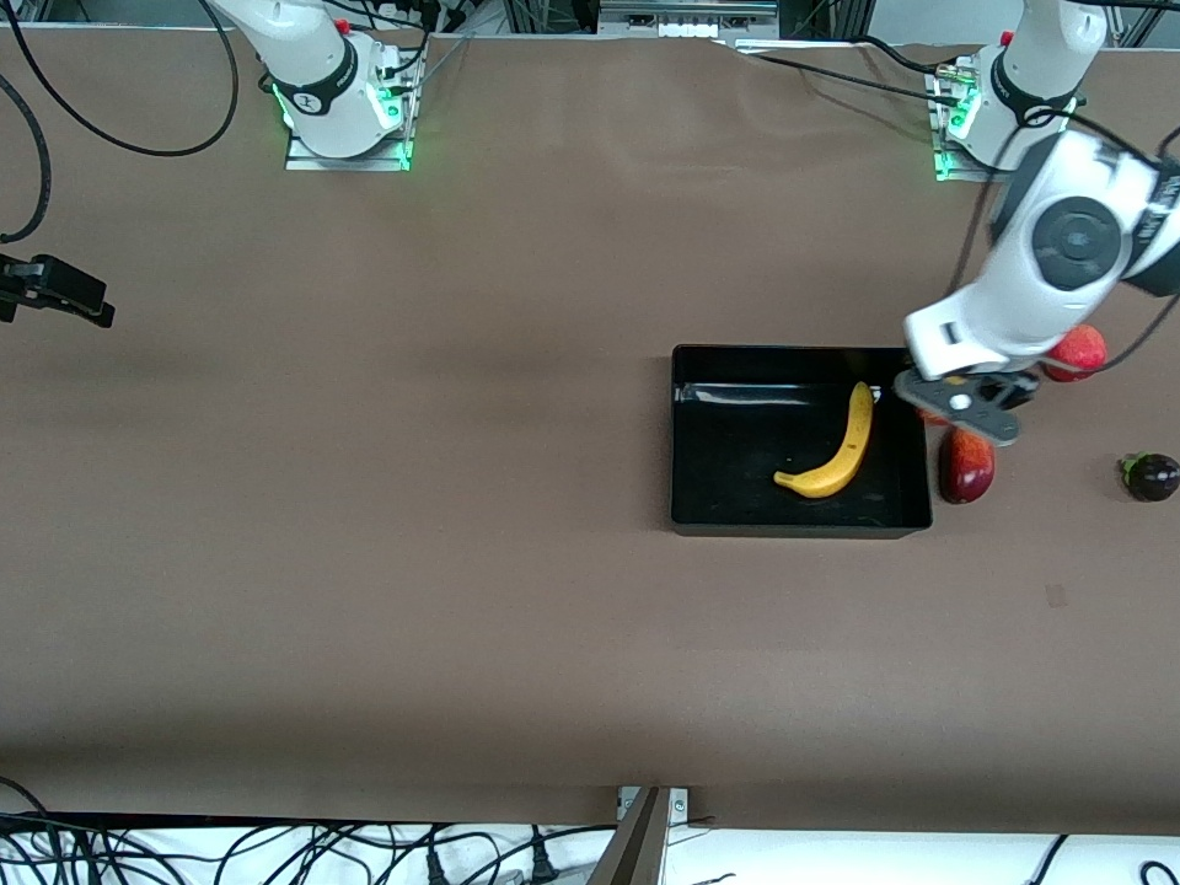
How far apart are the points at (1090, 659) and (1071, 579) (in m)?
0.102
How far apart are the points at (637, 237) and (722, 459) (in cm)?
37.4
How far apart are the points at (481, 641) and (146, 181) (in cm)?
90.9
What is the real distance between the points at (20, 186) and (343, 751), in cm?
103.1
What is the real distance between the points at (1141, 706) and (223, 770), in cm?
113.8
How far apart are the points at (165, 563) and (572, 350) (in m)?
0.611
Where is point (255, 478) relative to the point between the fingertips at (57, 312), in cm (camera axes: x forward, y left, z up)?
35.9, 0.3, -16.9
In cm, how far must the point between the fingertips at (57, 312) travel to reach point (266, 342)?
42.8
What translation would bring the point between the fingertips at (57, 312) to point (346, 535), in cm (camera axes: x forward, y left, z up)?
33.7, -13.1, -24.4
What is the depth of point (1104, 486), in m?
1.094
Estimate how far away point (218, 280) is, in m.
1.197
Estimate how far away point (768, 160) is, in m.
1.260
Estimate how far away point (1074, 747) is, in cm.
98.8
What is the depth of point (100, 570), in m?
1.054
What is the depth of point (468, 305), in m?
1.188
